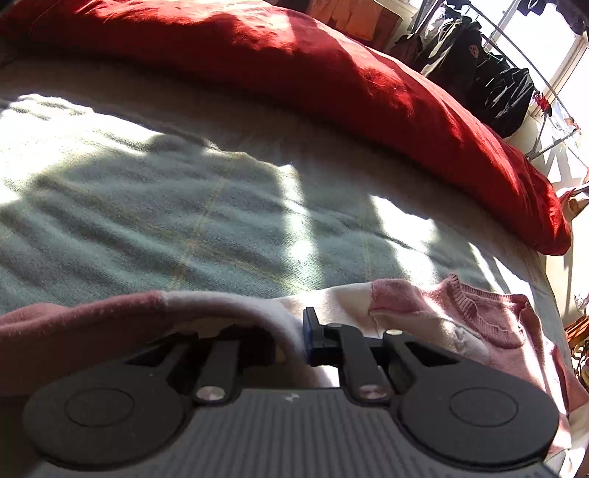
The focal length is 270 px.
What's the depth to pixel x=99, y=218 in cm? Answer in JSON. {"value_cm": 18.1}
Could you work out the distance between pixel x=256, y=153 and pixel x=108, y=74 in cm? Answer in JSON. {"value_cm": 31.9}
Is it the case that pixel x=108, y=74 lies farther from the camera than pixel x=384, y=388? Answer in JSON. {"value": true}
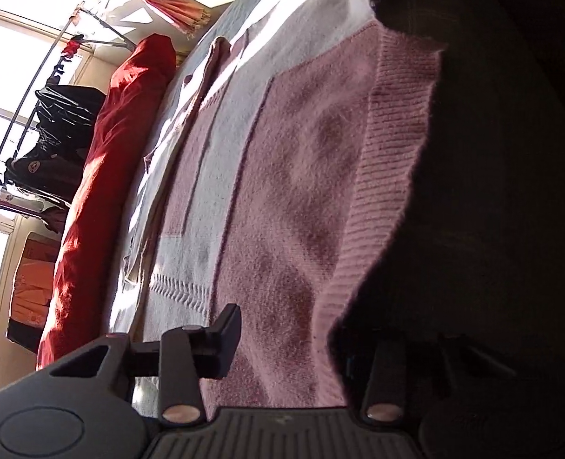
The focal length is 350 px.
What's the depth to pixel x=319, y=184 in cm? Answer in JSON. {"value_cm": 18.5}
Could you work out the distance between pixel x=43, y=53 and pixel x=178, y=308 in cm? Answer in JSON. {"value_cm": 308.2}
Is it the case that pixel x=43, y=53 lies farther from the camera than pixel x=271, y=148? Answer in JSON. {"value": true}
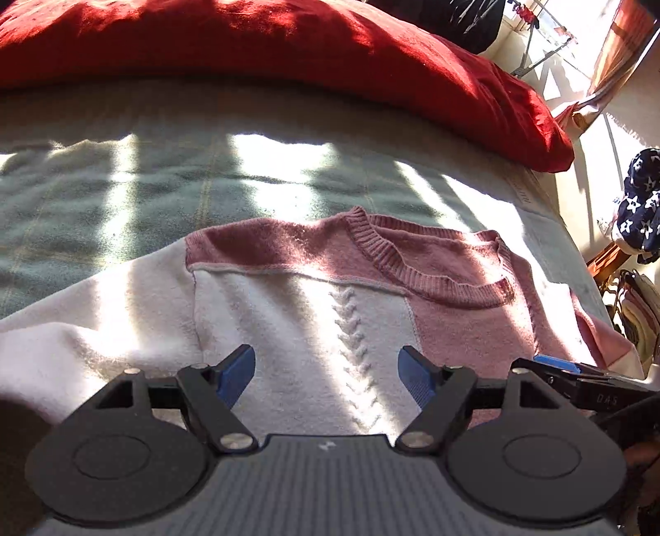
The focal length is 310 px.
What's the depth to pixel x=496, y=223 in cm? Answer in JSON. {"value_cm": 38.5}
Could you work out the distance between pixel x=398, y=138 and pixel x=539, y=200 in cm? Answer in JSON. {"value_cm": 39.4}
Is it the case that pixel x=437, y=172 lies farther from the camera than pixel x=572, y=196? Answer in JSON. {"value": false}
